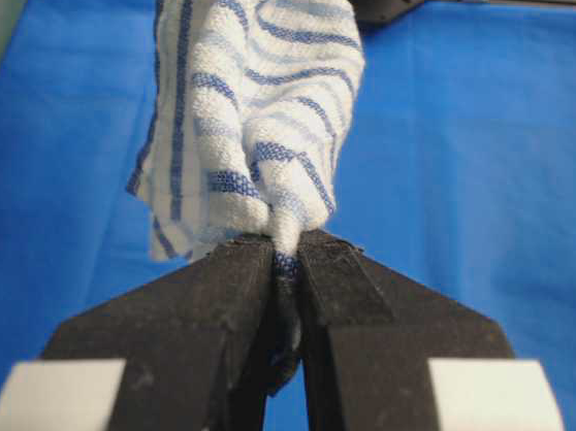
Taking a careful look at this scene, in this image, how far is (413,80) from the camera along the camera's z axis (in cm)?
68.5

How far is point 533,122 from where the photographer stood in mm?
656

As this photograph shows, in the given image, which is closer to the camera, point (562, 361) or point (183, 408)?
point (183, 408)

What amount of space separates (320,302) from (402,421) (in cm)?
2.9

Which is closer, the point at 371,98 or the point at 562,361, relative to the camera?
the point at 562,361

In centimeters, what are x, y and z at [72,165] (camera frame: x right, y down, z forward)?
(-20.1, -4.7, 61.0)

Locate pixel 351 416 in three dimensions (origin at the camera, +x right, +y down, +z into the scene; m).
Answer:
(0.008, 0.024, 0.078)

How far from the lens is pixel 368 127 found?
2.120 feet

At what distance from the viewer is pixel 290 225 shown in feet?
0.441

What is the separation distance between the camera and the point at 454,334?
3.48 inches

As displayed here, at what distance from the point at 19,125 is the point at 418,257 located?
401 mm

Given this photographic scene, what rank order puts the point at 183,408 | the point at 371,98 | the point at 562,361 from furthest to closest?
the point at 371,98, the point at 562,361, the point at 183,408

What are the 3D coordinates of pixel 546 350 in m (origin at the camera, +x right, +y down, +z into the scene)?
(0.206, 0.107, 0.524)

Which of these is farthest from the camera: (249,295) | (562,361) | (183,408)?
(562,361)

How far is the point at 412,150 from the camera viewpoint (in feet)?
2.071

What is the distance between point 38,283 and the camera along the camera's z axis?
0.536 m

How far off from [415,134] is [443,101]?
5.6 cm

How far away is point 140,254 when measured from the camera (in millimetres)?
556

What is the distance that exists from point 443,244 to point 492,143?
0.132 meters

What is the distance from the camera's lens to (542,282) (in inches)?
21.86

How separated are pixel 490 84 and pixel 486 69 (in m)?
0.022
